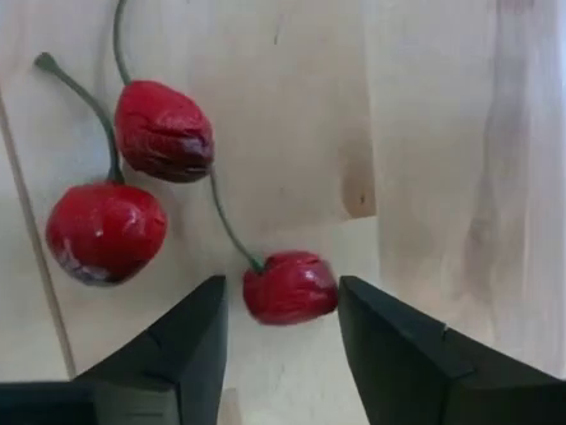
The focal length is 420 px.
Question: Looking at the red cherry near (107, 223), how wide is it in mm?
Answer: Width-wise, the red cherry near (107, 223) comes in at 23 mm.

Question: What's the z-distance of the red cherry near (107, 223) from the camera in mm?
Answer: The red cherry near (107, 223) lies at roughly 84 mm from the camera.

